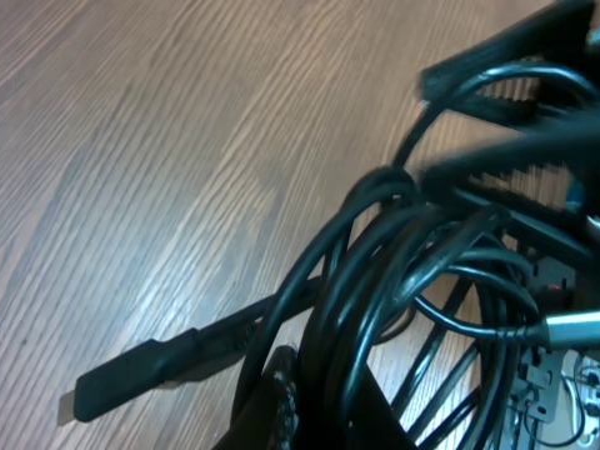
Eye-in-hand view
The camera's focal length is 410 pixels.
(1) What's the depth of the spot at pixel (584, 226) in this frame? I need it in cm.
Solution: It's roughly 13.8 centimetres from the lens.
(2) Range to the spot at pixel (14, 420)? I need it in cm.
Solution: I'd estimate 33.8 centimetres.
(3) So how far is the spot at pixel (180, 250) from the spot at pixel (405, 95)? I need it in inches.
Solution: It's about 13.4 inches.
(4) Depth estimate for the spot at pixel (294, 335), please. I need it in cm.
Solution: Approximately 40.2 centimetres.
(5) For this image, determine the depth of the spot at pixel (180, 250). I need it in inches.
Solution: Somewhere near 15.9 inches.
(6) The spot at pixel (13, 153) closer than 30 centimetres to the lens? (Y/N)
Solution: N.
